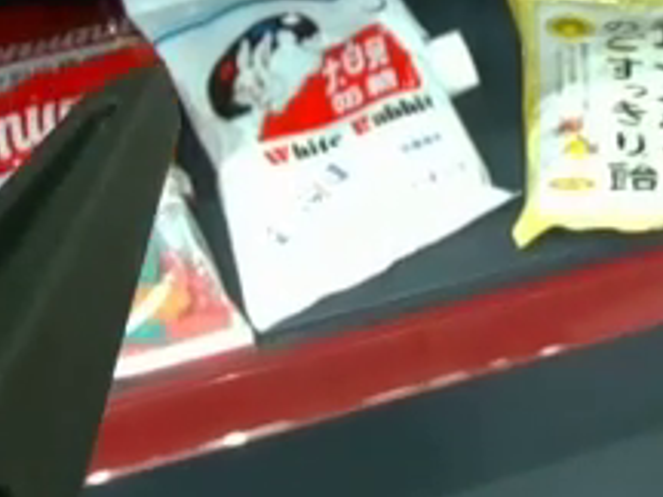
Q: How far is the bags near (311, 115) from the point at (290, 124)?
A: Roughly 1.2cm.
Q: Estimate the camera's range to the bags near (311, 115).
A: The camera is 49.7cm from the bags near (311, 115).
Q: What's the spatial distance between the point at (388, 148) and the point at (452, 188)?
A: Around 3.7cm.
